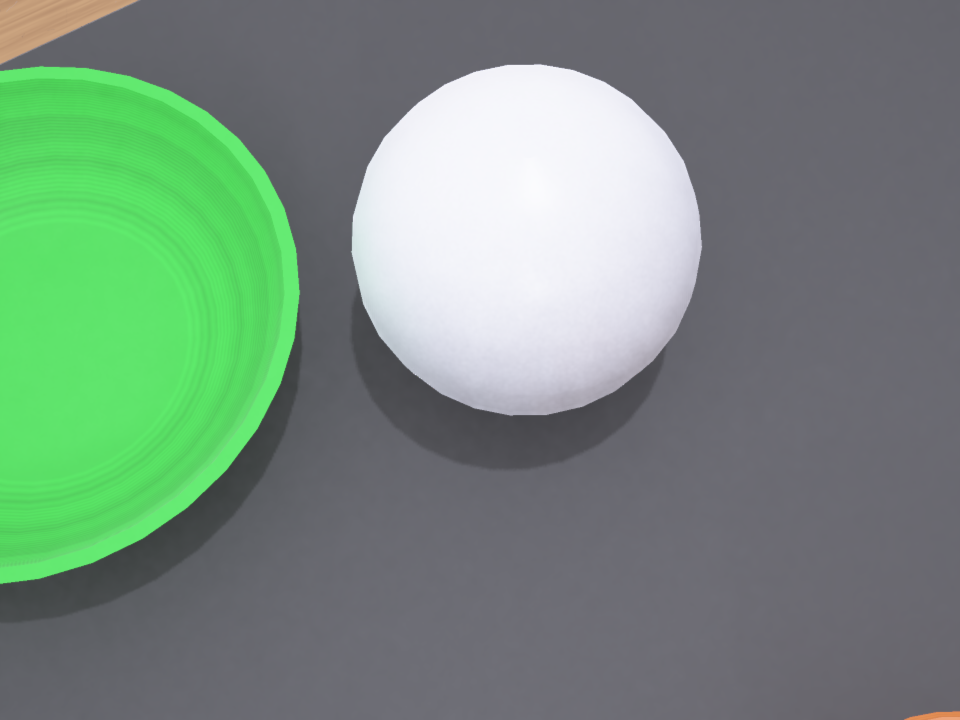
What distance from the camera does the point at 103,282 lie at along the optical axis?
0.299 metres

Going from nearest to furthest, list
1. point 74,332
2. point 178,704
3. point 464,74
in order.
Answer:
point 178,704 → point 74,332 → point 464,74

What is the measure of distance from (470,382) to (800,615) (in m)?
0.083

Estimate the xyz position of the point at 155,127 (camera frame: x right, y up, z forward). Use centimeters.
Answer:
(-7.1, 5.1, 29.7)

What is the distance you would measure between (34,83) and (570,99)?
4.91 inches

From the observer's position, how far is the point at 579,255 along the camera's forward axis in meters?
0.234

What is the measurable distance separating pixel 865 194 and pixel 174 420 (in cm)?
16.1

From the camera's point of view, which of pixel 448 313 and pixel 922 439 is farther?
pixel 922 439

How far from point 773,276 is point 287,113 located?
0.118 meters

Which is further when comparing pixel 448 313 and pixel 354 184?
pixel 354 184

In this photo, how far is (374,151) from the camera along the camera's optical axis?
1.033 ft

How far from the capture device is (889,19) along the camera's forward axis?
32.7 centimetres

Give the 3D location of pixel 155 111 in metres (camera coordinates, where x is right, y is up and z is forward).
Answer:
(-0.070, 0.054, 0.294)

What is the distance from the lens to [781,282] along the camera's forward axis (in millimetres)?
300

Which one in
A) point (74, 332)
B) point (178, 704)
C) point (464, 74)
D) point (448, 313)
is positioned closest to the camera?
point (448, 313)

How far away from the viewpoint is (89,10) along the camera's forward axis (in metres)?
1.425

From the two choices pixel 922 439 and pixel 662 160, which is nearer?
pixel 662 160

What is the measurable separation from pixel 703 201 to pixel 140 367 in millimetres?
130

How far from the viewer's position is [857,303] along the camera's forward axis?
29.8 centimetres

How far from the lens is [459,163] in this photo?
23.7 cm

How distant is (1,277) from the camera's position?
30.0cm

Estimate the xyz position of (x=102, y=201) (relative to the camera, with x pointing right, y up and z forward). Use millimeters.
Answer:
(-84, 35, 305)

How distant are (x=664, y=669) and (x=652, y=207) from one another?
9.2cm
